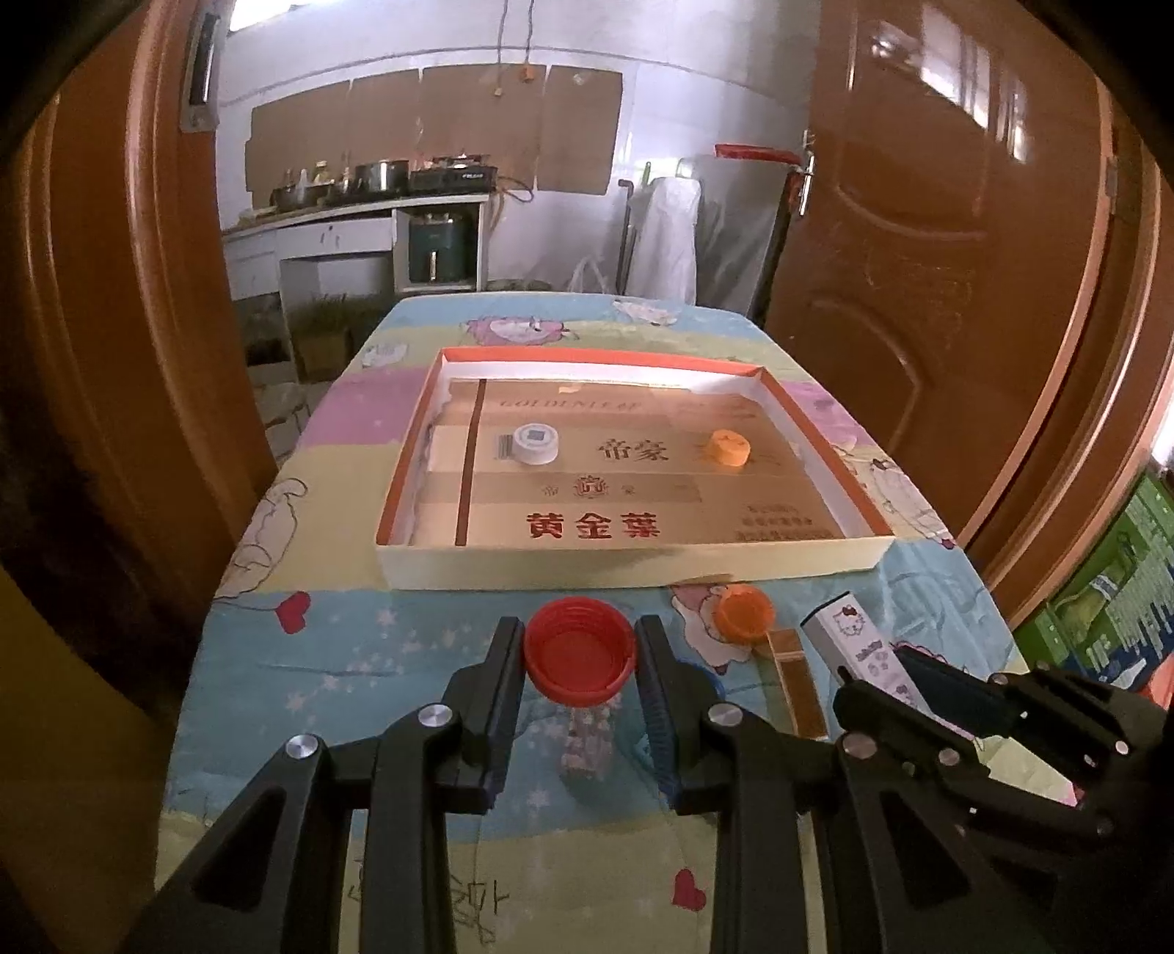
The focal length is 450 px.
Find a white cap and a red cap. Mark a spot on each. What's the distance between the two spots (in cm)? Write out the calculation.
White cap: at (536, 442), depth ≈ 28.5 cm
Red cap: at (580, 643), depth ≈ 11.7 cm
Gap across the image ≈ 8.5 cm
Depth gap = 28.5 − 11.7 = 16.8 cm
Distance = √(gap across the image² + depth gap²) = √(8.5² + 16.8²) = 18.8 cm
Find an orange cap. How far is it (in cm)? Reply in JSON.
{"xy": [743, 614], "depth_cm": 21.3}
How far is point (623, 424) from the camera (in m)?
0.335
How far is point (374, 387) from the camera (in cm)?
35.9
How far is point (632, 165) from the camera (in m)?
1.616
